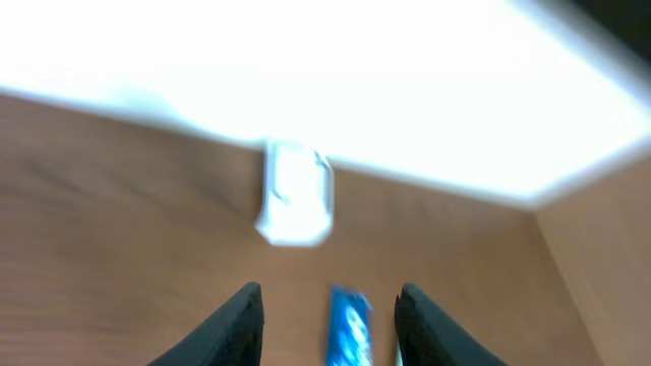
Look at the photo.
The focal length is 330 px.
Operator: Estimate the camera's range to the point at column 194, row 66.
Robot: 41.4 centimetres.
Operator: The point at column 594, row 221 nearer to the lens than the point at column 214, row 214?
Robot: No.
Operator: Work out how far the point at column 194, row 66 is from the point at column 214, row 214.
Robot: 19.6 centimetres.
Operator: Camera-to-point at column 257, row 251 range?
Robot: 46.8 centimetres.
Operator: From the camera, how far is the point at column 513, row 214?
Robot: 88.0 centimetres.
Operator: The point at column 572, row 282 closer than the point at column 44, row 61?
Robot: No.
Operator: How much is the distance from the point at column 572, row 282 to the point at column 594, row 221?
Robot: 16.4 centimetres.
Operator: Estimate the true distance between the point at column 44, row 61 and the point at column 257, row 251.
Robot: 34.5 centimetres.
